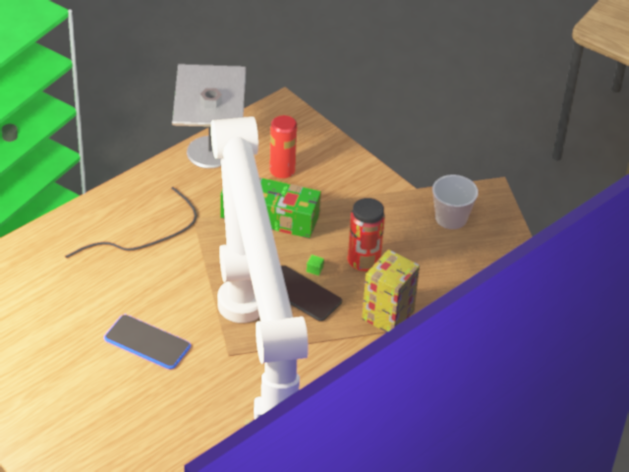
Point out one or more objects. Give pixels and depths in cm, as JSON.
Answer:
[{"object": "box", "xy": [390, 291], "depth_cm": 304.5}]

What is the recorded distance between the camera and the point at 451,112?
4.927m

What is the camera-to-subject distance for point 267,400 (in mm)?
2741

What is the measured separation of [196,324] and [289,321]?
460 millimetres

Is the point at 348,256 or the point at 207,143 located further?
the point at 207,143

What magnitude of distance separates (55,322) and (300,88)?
2011 mm

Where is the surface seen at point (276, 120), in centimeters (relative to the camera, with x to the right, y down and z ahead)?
(-7.6, -23.3, 333.9)

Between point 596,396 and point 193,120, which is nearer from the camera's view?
point 596,396

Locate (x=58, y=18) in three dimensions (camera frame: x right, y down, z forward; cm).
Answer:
(-60.5, -51.4, 390.4)

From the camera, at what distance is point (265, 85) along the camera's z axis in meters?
4.981

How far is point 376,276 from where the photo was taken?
305.1cm

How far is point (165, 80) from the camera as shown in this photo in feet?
16.331

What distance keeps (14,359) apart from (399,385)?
0.896 meters

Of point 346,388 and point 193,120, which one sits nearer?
point 346,388

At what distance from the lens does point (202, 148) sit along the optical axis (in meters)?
3.457

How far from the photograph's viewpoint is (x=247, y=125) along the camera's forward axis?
2968mm

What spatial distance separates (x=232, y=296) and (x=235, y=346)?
0.314 ft

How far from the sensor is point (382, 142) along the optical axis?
4822 mm
